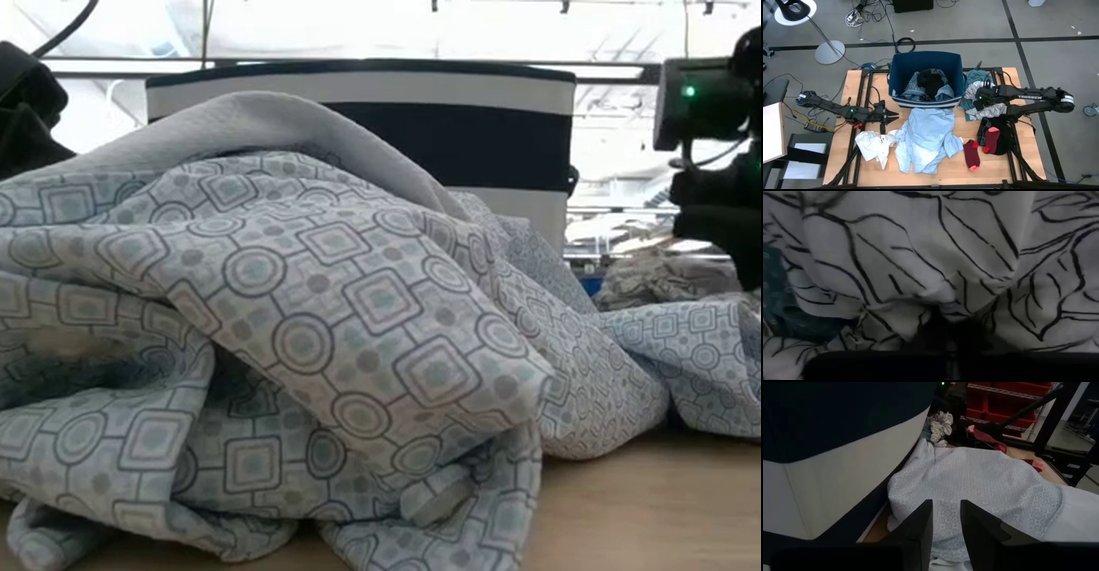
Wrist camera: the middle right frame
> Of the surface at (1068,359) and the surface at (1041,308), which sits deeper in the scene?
surface at (1041,308)
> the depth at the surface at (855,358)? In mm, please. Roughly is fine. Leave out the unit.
34
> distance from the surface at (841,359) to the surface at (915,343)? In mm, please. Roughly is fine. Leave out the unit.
31
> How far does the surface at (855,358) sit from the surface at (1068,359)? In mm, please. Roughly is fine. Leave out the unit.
44
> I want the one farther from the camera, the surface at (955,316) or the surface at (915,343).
surface at (955,316)
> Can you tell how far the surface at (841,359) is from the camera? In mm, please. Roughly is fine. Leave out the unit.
34
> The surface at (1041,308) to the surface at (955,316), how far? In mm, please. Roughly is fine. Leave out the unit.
44
